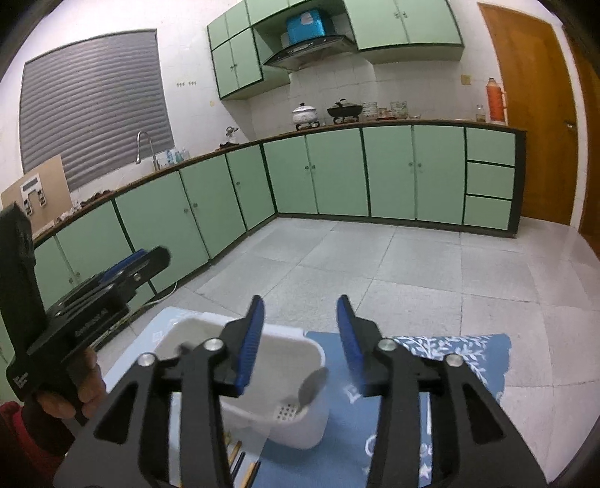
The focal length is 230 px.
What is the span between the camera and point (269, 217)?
217.0 centimetres

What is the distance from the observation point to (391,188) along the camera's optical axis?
153.6 cm

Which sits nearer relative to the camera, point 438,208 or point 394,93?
point 438,208

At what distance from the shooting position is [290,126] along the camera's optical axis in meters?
2.249

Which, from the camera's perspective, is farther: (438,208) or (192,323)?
(438,208)

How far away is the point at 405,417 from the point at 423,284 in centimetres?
116.9

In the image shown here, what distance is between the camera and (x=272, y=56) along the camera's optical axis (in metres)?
1.470

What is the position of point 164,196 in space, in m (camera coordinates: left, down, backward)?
(0.863, -0.313, -1.252)

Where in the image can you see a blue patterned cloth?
(450, 349)

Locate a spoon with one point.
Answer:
(311, 387)

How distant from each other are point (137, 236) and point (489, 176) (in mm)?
2258

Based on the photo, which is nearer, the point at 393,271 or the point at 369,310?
the point at 369,310

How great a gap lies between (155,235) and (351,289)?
1.215 metres

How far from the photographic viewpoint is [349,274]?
1252mm

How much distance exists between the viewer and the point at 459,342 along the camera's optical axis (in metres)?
0.233

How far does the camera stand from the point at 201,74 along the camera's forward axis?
1.743 m

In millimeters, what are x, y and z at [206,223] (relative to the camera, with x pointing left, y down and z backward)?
(680, -161, -1553)

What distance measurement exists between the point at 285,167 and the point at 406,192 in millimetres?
1041

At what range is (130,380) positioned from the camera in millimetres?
55
